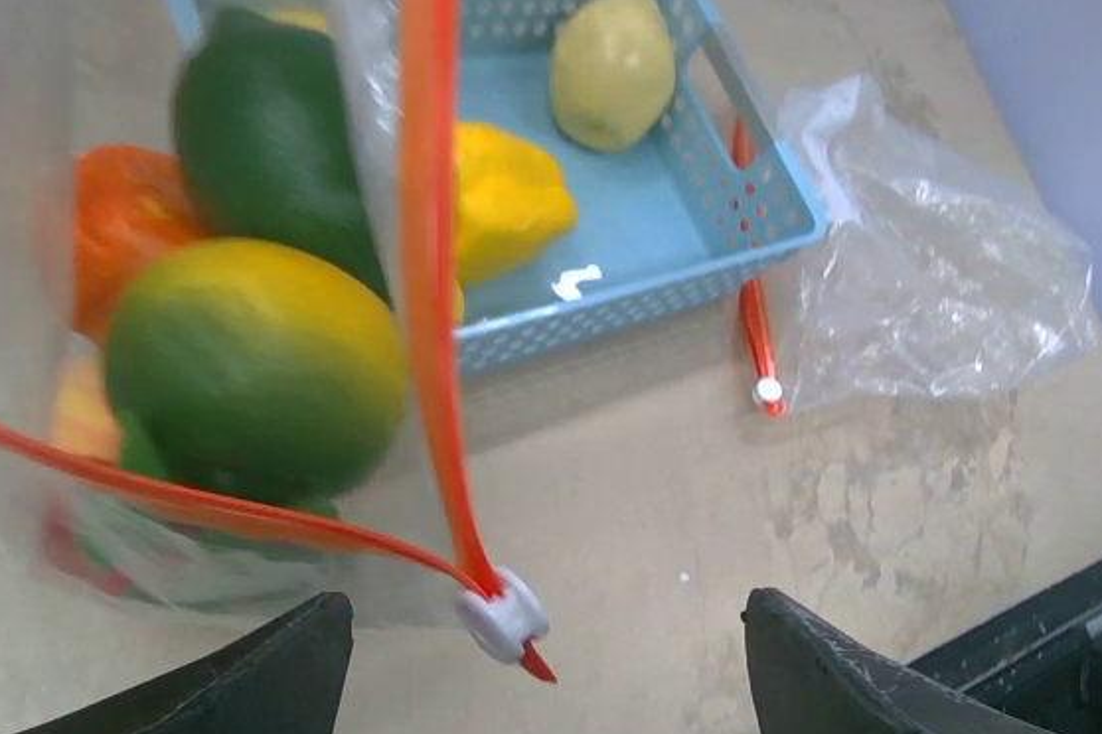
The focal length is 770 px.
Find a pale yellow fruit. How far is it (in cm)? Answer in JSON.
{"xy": [611, 83], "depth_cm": 43.0}
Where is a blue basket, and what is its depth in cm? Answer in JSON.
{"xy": [678, 227], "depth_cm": 49.3}
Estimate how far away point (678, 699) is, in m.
0.401
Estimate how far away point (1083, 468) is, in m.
0.617
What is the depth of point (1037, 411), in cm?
61.3
